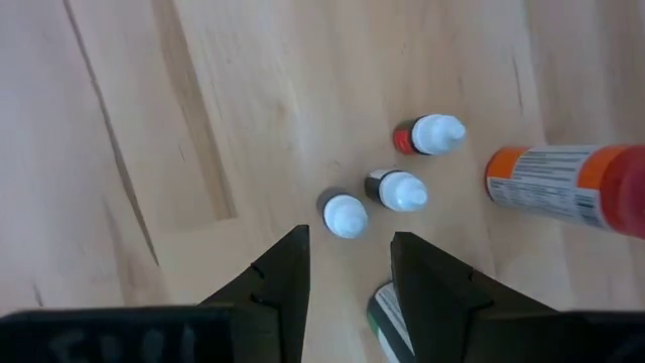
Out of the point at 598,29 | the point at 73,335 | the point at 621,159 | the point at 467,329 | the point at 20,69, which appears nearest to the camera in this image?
the point at 73,335

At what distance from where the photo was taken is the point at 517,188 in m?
0.158

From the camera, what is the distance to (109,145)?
152 millimetres

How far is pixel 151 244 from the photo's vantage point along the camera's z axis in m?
0.160

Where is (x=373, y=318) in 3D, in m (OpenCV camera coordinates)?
(0.025, 0.069, 0.168)

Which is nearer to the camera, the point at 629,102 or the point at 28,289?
the point at 28,289

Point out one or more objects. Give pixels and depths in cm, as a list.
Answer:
- green-labelled bottle [386, 315]: 15.7 cm

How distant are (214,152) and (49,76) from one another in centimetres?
7.9

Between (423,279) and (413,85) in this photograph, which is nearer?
(423,279)

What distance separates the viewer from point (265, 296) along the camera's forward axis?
0.200ft

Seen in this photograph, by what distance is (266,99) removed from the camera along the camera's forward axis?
6.35 inches

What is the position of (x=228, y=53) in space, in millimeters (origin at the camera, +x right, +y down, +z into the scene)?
(-47, -63, 156)

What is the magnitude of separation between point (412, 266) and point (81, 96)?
162 mm

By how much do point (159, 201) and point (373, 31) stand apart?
0.447 feet

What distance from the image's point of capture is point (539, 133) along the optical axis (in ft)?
0.609

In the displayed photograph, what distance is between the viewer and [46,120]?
14.7 cm

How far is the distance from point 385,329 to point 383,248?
42mm

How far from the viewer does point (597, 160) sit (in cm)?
12.3
